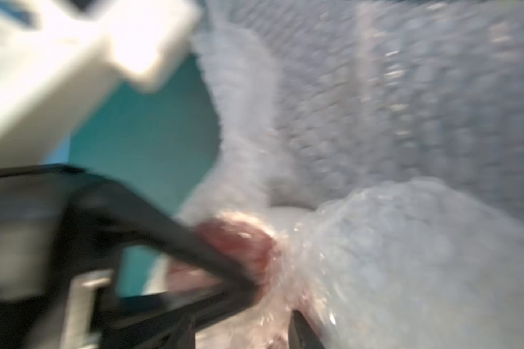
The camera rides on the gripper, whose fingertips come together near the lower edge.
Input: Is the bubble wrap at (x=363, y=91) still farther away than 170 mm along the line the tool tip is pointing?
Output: no
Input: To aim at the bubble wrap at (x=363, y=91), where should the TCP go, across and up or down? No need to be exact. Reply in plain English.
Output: The move is 68 mm to the right and 76 mm up.
